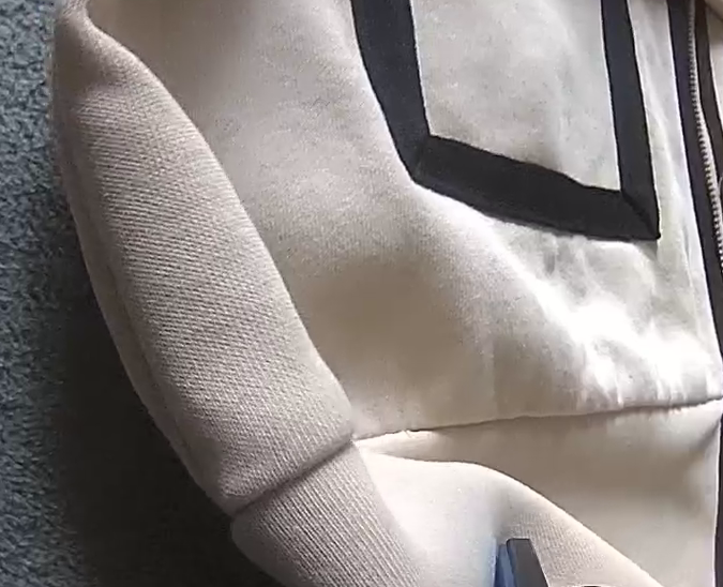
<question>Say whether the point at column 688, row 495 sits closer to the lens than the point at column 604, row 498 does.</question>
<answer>no</answer>
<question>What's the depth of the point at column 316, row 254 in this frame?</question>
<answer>14.2 centimetres</answer>
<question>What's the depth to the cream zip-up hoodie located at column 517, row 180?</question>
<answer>19.0 centimetres</answer>
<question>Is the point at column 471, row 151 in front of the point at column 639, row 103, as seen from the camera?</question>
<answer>yes</answer>
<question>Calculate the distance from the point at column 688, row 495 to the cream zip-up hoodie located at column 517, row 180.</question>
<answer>11.8 centimetres</answer>
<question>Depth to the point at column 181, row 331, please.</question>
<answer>9.1 centimetres</answer>
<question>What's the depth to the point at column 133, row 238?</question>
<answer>9.2 centimetres</answer>
